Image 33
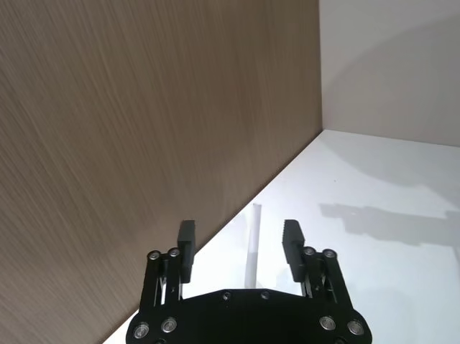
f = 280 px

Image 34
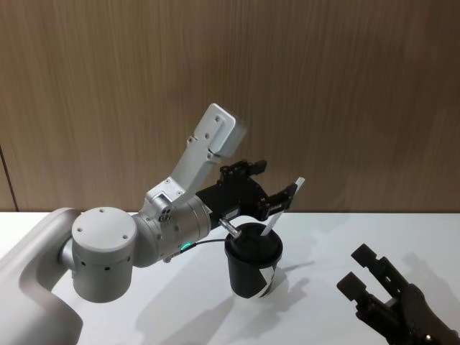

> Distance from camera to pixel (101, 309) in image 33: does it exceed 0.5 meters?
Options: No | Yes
No
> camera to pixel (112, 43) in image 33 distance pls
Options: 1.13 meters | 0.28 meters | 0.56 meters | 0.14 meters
0.28 meters
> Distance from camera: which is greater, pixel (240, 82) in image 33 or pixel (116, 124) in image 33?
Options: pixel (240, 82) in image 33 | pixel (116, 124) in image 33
pixel (240, 82) in image 33
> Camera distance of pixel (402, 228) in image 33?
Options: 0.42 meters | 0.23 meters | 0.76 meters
0.42 meters
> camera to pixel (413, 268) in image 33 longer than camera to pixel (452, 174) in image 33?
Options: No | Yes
No
